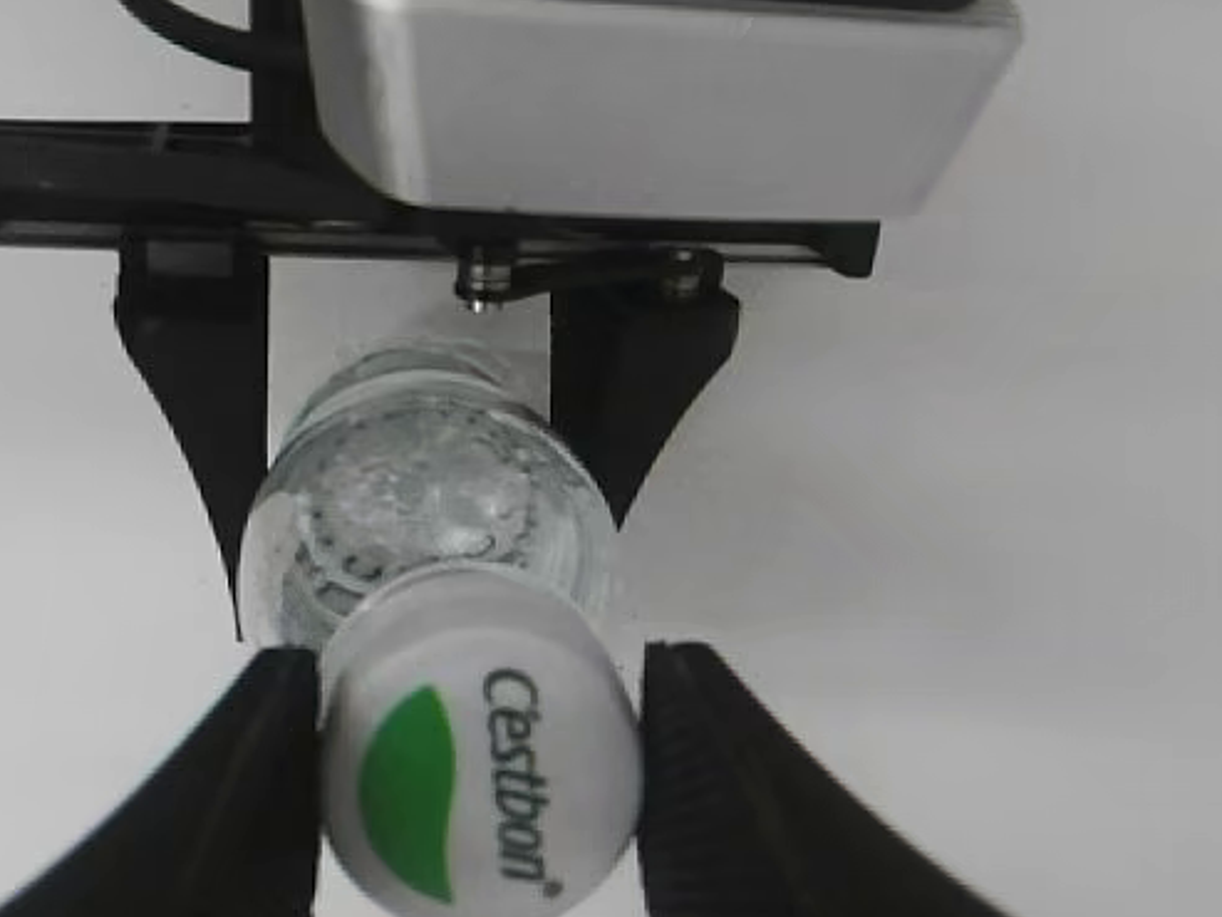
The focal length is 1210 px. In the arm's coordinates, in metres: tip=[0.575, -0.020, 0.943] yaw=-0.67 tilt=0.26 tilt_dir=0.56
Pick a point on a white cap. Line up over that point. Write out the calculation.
White cap: pixel (482, 732)
Where the gripper would land: (485, 742)
Gap right in the image ≈ -0.003 m
Gap up in the image ≈ 0.008 m
Image right, in the arm's axes = (cos(yaw), sin(yaw)) = (cos(-0.67), sin(-0.67)) = (0.784, -0.621)
Image up, in the arm's axes = (-sin(yaw), cos(yaw)) = (0.621, 0.784)
Move = gap right · image right + gap up · image up = -0.003 · (0.784, -0.621) + 0.008 · (0.621, 0.784) = (0.003, 0.008) m
Target = tip + move = (0.575, -0.020) + (0.003, 0.008) = (0.578, -0.012) m
Distance to move = √(0.003² + 0.008²) = 0.009 m
Lined up before the move (within 0.02 m)? 0.009 < 0.02, so yes
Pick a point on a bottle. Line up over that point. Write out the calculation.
Bottle: pixel (427, 539)
Where the gripper would land: (485, 742)
Gap right in the image ≈ -0.004 m
Gap up in the image ≈ 0.013 m
Image right, in the arm's axes = (cos(yaw), sin(yaw)) = (cos(-0.67), sin(-0.67)) = (0.784, -0.621)
Image up, in the arm's axes = (-sin(yaw), cos(yaw)) = (0.621, 0.784)
Move = gap right · image right + gap up · image up = -0.004 · (0.784, -0.621) + 0.013 · (0.621, 0.784) = (0.005, 0.013) m
Target = tip + move = (0.575, -0.020) + (0.005, 0.013) = (0.580, -0.007) m
Distance to move = √(0.005² + 0.013²) = 0.014 m
Lined up before the move (within 0.02 m)? 0.014 < 0.02, so yes
